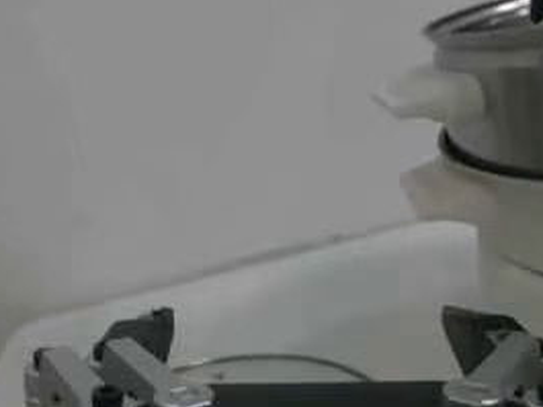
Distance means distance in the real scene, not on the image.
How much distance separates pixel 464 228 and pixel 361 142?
0.439ft

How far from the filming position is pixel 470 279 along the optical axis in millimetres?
571

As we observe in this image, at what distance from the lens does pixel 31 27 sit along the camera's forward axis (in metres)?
0.649

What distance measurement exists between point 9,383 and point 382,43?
1.548ft

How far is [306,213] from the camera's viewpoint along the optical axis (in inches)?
28.31

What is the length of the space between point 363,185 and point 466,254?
0.462ft

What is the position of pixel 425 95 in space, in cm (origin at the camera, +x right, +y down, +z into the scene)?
(8.1, -5.8, 35.5)

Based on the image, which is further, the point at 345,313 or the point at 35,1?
the point at 35,1

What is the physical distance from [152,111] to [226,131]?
77 millimetres

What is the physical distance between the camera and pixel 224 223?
717 millimetres

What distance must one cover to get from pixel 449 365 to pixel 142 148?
37.8 centimetres

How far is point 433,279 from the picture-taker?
0.588 meters

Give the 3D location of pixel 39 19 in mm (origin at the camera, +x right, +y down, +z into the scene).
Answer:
(-226, -180, 647)

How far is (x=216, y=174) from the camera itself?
2.301 feet

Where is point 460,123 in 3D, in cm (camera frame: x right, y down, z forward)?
(10.3, -4.4, 36.7)

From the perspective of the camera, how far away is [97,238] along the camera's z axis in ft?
2.344

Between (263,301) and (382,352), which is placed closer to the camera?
(382,352)

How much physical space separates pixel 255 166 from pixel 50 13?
0.253 metres

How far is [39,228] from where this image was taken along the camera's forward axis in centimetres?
70.8

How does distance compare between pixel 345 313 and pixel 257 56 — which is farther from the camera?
pixel 257 56

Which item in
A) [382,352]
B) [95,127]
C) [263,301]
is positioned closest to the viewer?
[382,352]

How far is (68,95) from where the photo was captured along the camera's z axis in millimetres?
670

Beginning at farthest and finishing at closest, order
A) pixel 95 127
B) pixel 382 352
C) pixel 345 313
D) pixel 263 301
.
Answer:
1. pixel 95 127
2. pixel 263 301
3. pixel 345 313
4. pixel 382 352
